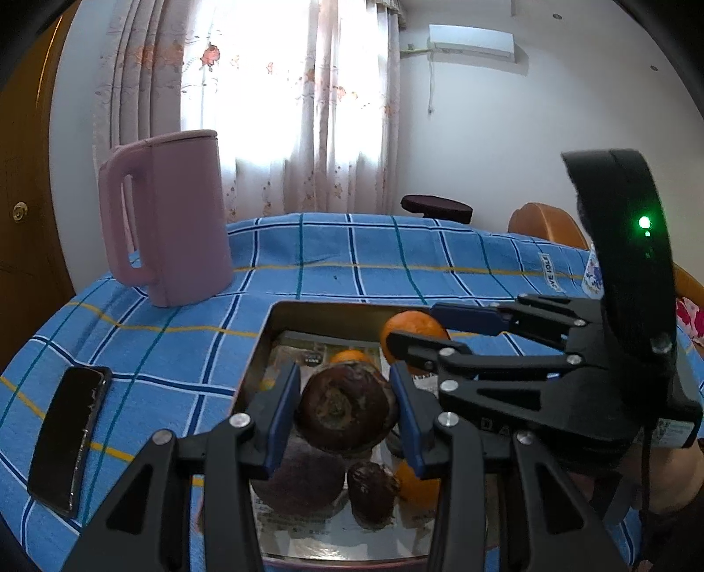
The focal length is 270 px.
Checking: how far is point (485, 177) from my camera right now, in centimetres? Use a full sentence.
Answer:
The distance from the camera to point (485, 177) is 204.1 centimetres.
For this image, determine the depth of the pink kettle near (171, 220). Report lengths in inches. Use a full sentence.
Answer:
The pink kettle near (171, 220) is at a depth of 10.0 inches.
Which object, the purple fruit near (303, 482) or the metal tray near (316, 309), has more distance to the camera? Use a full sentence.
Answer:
Between the metal tray near (316, 309) and the purple fruit near (303, 482), the one that lies farther from the camera is the metal tray.
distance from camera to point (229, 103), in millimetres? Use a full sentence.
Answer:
Point (229, 103) appears at a camera distance of 771 millimetres.
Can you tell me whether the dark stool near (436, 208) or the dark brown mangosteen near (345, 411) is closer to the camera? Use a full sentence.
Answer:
The nearer to the camera, of the dark stool near (436, 208) and the dark brown mangosteen near (345, 411), is the dark brown mangosteen.
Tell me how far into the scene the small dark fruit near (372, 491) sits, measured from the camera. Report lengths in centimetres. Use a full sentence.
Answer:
The z-distance from the camera to the small dark fruit near (372, 491) is 10.4 centimetres.
